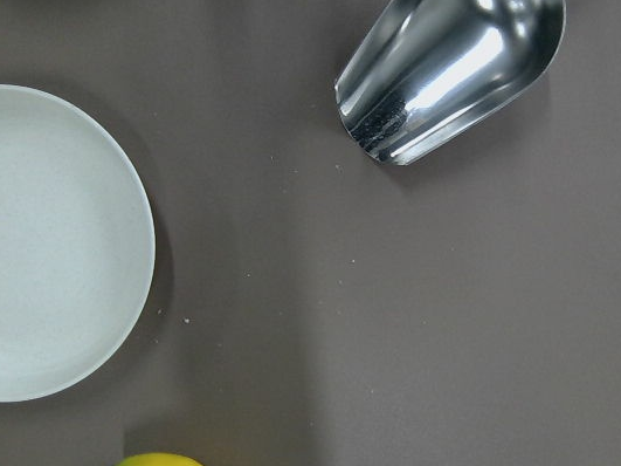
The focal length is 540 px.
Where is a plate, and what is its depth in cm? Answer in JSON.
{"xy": [61, 244], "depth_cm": 36.3}
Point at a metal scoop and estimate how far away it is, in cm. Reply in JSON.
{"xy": [459, 55], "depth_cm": 32.7}
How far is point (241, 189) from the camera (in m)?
0.360
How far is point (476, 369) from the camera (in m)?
0.357
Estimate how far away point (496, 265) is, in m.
0.355
